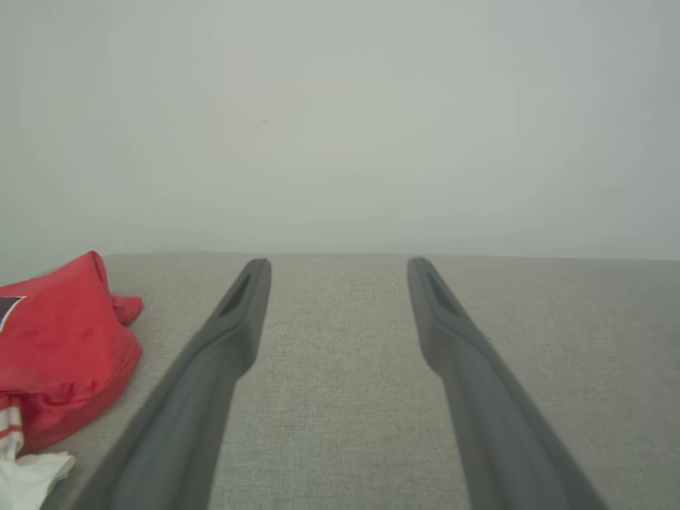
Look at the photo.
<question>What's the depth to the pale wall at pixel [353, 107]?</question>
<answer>About 56.1 centimetres</answer>
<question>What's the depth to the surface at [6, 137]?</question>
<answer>About 56.5 centimetres</answer>
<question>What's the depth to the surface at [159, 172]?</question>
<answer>About 59.8 centimetres</answer>
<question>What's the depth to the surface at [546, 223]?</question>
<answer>About 66.7 centimetres</answer>
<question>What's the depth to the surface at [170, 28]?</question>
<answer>About 50.4 centimetres</answer>
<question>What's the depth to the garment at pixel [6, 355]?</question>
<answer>About 24.8 centimetres</answer>
